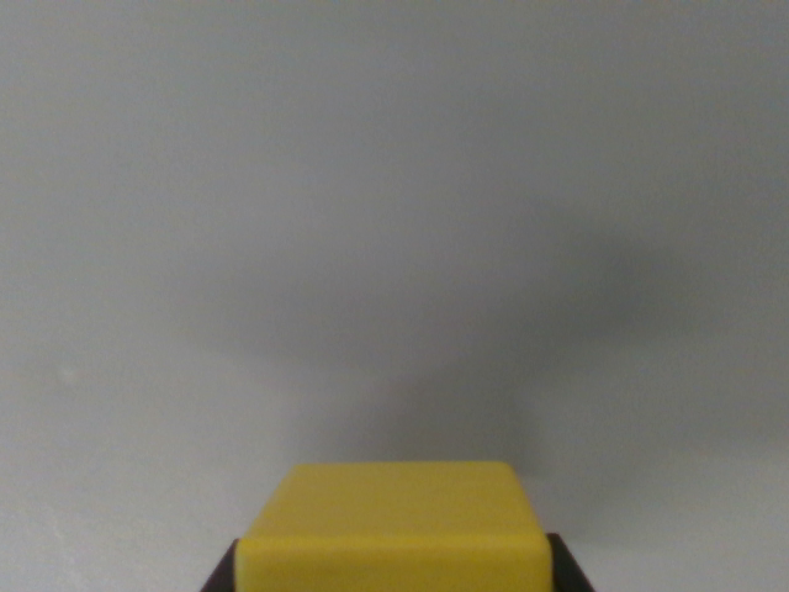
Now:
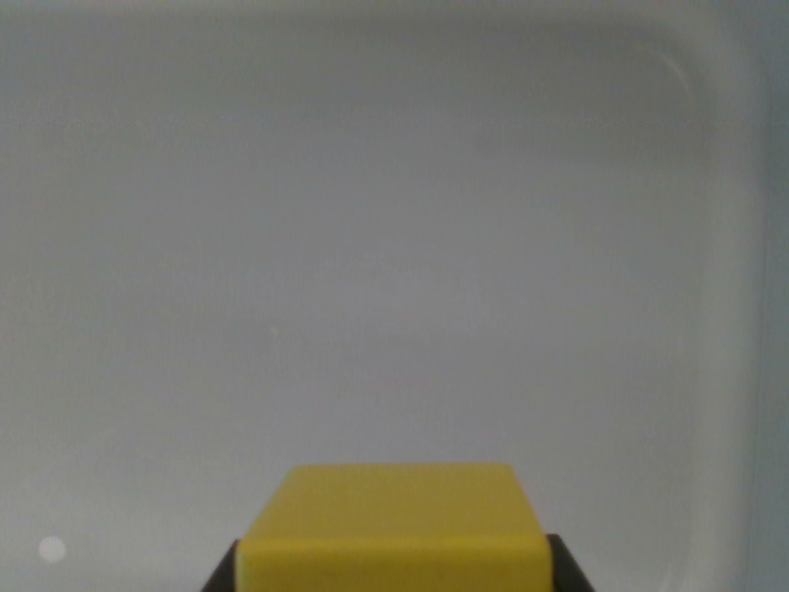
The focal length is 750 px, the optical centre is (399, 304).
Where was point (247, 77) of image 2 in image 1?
out of view
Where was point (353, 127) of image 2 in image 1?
out of view
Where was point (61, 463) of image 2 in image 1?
out of view
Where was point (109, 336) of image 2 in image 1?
out of view
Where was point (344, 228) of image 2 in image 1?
[238, 113]
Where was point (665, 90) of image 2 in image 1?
out of view
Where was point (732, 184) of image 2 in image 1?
out of view
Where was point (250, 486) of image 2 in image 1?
out of view
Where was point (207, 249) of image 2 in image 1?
out of view
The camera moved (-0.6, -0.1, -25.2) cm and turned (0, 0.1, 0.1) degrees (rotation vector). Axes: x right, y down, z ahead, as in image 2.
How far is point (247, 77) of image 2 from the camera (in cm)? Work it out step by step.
Match in image 1: out of view, so can't triangulate
Estimated depth ≈ 42.1 cm
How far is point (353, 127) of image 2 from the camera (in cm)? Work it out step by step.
Match in image 1: out of view, so can't triangulate
Estimated depth ≈ 42.0 cm
